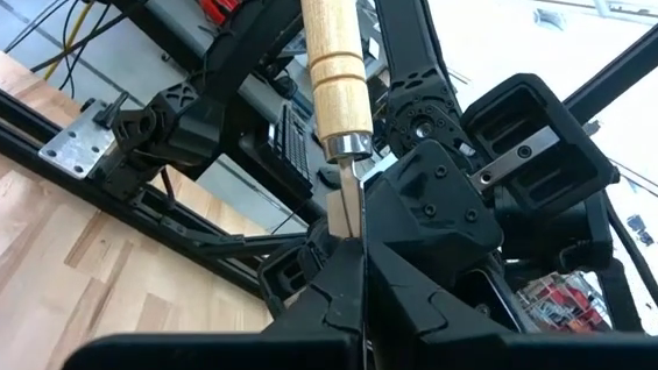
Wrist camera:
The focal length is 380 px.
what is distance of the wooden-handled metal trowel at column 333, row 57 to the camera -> The estimated depth of the wooden-handled metal trowel at column 333, row 57 from the camera is 10.8 centimetres.
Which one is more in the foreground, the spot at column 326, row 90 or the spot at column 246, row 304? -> Between the spot at column 326, row 90 and the spot at column 246, row 304, the one closer to the camera is the spot at column 326, row 90.
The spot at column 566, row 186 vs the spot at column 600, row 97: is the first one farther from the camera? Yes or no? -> no
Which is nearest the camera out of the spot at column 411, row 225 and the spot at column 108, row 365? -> Measured from the camera, the closer of the spot at column 411, row 225 and the spot at column 108, row 365 is the spot at column 108, row 365.
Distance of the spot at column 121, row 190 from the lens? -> From the lens, the spot at column 121, row 190 is about 39.2 centimetres away.
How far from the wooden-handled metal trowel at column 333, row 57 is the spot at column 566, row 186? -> Taking depth into account, the spot at column 566, row 186 and the wooden-handled metal trowel at column 333, row 57 are 12.6 centimetres apart.
